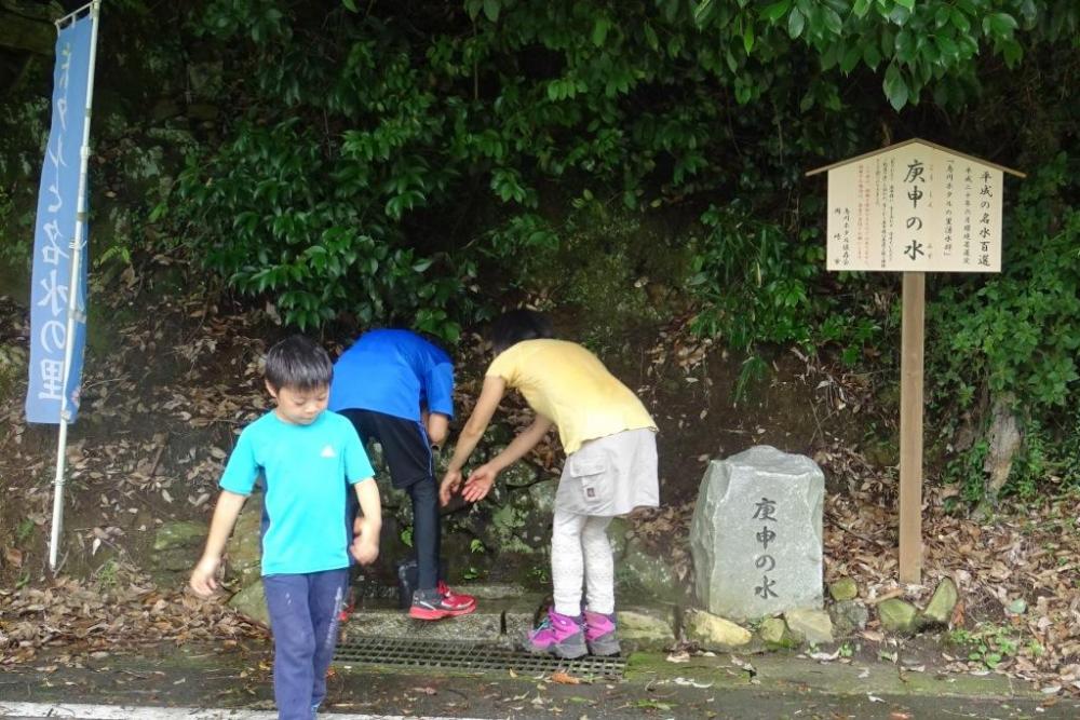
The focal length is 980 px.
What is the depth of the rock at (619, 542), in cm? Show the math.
Edge pixels: (616, 518), (622, 559)
Physical span ~ 25.3 cm
Span in the image = sqrt((622 - 616)**2 + (559 - 518)**2) = 41 px
Depth = focal length * physical span / span in the image = 980 * 25.3 / 41 = 604.7 cm
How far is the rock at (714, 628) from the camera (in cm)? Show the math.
Edge pixels: (684, 619), (750, 644)
Physical span ~ 37.0 cm
Span in the image = sqrt((750 - 684)**2 + (644 - 619)**2) = 71 px
Depth = focal length * physical span / span in the image = 980 * 37.0 / 71 = 510.7 cm
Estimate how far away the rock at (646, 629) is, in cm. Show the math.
Edge pixels: (618, 629), (674, 629)
Physical span ~ 29.8 cm
Span in the image = 674 - 618 = 56 px
Depth = focal length * physical span / span in the image = 980 * 29.8 / 56 = 521.5 cm
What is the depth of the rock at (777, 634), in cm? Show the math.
Edge pixels: (759, 633), (794, 634)
Physical span ~ 18.4 cm
Span in the image = sqrt((794 - 759)**2 + (634 - 633)**2) = 35 px
Depth = focal length * physical span / span in the image = 980 * 18.4 / 35 = 515.2 cm
